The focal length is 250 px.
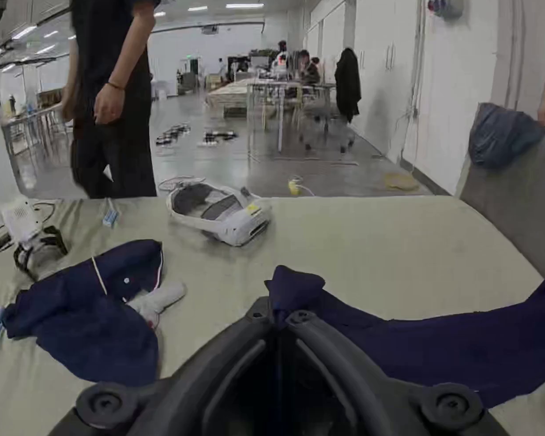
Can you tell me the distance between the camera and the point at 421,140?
197.2 centimetres

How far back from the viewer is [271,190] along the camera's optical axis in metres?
1.972

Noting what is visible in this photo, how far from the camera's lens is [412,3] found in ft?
5.182

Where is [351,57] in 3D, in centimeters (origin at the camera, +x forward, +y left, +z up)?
(227.3, -85.9, 174.1)

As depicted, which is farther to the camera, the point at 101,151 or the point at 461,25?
the point at 461,25

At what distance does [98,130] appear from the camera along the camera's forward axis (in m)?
0.724

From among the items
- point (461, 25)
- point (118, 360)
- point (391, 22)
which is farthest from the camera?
point (391, 22)

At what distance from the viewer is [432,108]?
1.727m

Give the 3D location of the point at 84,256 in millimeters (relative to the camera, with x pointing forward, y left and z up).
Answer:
(540, 495, -112)

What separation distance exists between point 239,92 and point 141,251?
4242 millimetres

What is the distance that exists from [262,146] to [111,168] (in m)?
2.274

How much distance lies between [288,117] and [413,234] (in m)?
3.622

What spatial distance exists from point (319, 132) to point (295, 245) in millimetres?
2995

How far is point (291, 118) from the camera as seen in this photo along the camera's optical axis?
151.52 inches

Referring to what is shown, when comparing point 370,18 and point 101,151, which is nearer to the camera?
point 101,151

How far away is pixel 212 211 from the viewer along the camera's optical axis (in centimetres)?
60.3

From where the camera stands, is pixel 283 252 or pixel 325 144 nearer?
pixel 283 252

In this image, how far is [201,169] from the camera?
2.318 meters

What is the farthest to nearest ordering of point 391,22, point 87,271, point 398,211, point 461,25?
1. point 391,22
2. point 461,25
3. point 398,211
4. point 87,271

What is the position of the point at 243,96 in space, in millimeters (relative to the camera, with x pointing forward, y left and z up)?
(4028, 524, 2107)

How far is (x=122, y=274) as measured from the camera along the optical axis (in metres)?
0.448

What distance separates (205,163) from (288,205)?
1.896 metres

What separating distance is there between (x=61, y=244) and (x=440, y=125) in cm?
240.2
